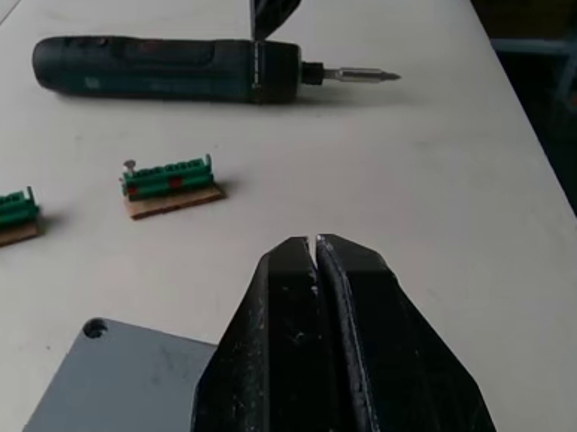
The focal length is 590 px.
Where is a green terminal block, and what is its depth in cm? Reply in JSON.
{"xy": [170, 179], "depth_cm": 30.6}
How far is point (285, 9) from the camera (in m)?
0.312
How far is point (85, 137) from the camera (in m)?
0.353
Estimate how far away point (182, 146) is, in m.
0.348
